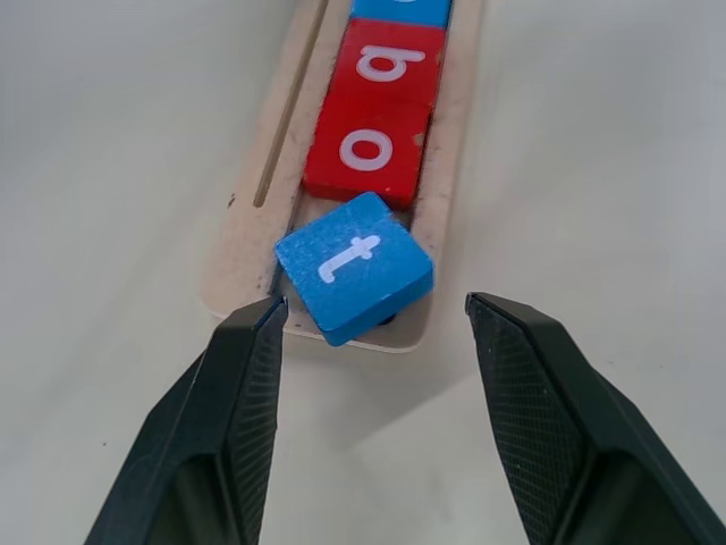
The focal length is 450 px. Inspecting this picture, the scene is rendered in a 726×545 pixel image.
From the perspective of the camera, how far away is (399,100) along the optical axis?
12.3 centimetres

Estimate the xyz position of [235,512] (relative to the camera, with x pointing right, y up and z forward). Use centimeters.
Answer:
(-1.7, -3.4, 6.3)

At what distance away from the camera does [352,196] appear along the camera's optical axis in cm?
11.6

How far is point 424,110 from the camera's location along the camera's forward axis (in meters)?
0.121

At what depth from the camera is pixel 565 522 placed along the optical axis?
0.062 m

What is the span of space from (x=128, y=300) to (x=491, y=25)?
14.8 cm

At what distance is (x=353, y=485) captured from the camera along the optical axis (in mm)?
105

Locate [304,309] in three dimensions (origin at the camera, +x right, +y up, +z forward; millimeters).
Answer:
(-13, -9, 111)

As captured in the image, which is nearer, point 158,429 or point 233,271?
point 158,429

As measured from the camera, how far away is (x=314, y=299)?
93 millimetres

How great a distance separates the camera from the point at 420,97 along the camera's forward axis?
0.123m

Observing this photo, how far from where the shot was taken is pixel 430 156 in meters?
0.124

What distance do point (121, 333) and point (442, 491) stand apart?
0.094m

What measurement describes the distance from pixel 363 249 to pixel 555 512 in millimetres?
60

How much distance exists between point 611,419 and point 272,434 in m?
0.059

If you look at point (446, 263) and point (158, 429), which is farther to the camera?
point (446, 263)

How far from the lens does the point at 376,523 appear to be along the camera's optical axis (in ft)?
0.333

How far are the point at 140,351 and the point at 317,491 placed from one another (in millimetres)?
60

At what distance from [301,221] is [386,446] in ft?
0.201

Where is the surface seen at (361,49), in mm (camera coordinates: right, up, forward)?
(1, 65, 130)

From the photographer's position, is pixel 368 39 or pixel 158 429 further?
pixel 368 39
